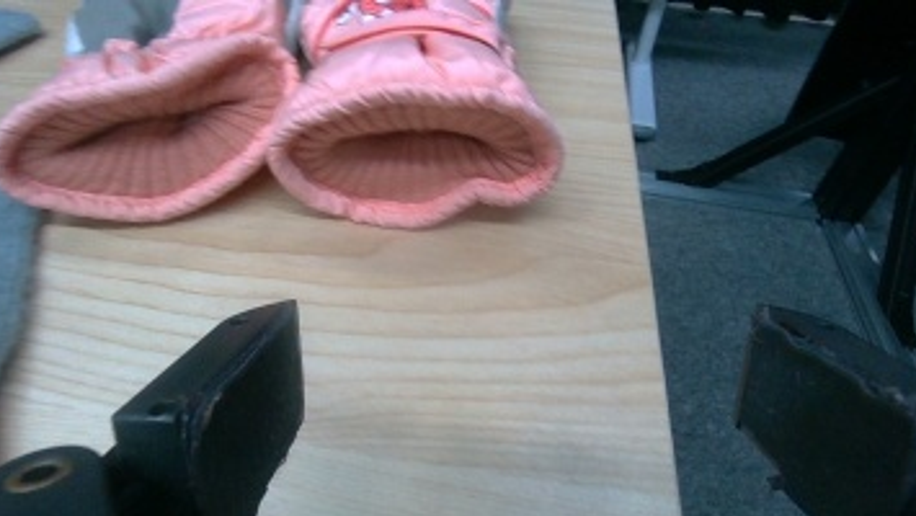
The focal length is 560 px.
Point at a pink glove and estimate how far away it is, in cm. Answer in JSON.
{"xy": [416, 135], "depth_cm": 19.9}
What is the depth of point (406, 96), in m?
0.166
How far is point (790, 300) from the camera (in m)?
1.052
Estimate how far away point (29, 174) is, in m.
0.184
